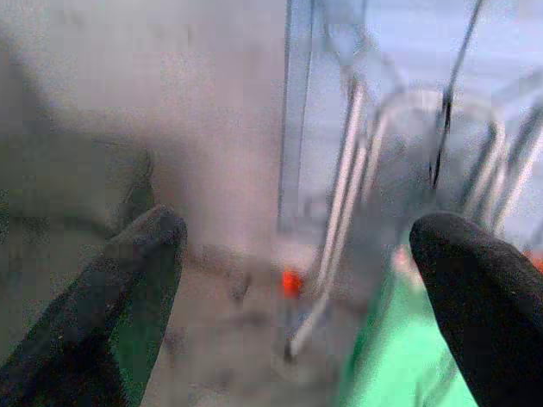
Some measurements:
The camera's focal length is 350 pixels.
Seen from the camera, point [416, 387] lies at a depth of 489 mm.
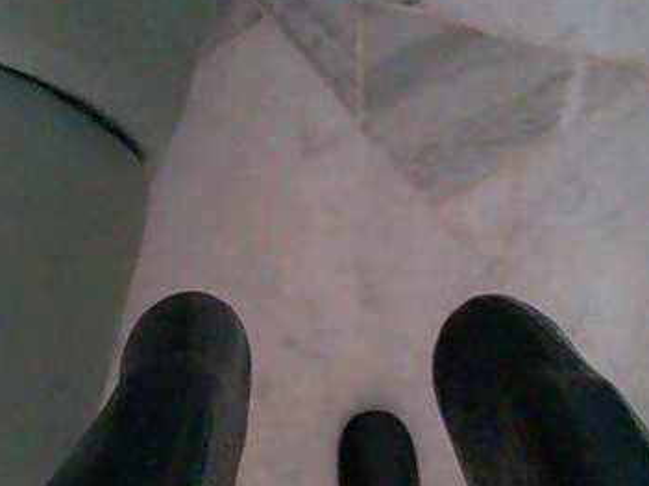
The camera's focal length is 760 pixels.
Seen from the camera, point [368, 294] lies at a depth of 696 mm.
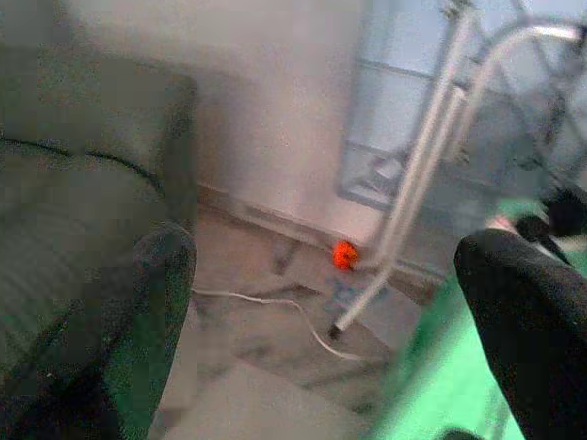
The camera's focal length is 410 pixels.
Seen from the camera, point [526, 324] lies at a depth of 73 mm.
